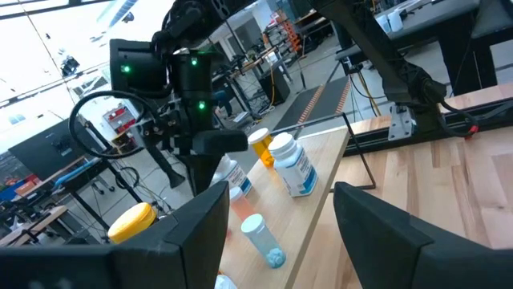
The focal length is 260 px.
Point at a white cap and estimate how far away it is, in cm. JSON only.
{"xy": [253, 224], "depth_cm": 27.2}
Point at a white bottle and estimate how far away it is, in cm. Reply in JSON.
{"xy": [294, 168], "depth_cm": 35.2}
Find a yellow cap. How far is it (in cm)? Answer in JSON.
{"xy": [136, 219], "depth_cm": 24.9}
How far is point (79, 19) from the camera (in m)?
4.297
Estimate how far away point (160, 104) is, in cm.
34.8
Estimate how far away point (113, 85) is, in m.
0.327
